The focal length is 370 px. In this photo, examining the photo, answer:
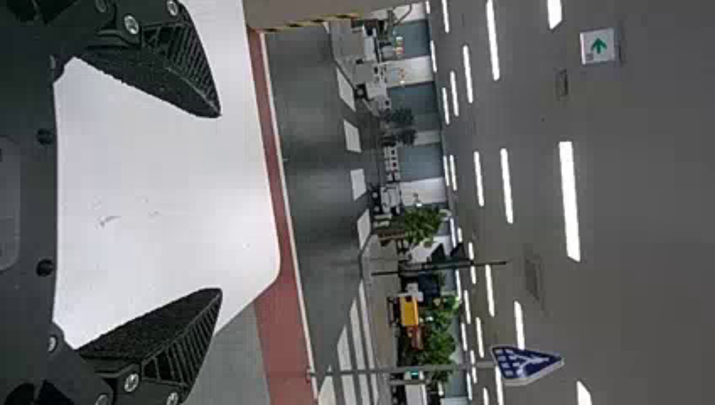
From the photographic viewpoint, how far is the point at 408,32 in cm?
1093.3

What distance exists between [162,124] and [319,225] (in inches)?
152.42

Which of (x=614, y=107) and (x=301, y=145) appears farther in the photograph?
(x=301, y=145)

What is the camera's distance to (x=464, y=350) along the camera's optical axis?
479.61 inches

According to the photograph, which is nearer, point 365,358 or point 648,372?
point 648,372

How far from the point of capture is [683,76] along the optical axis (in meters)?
2.152

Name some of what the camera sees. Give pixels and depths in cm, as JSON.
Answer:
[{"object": "blue triangular sign", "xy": [526, 365], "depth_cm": 271.2}, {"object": "green arrow sign", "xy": [597, 46], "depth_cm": 268.3}, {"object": "grey ceiling", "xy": [658, 211], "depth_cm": 250.6}]

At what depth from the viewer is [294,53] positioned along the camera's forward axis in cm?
405.5

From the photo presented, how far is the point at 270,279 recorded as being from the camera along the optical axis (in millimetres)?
540

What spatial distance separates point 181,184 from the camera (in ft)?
1.189

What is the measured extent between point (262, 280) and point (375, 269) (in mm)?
7006

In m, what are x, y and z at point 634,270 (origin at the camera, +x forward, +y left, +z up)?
(2.873, -2.154, -0.554)

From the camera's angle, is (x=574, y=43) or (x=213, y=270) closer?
(x=213, y=270)

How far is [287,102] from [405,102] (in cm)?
856.2

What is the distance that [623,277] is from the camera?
3.048 metres

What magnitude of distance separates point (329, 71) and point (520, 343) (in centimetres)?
570.2

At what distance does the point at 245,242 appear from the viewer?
48.1 cm

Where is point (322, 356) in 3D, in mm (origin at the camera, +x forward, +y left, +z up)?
(3677, 404, -1570)
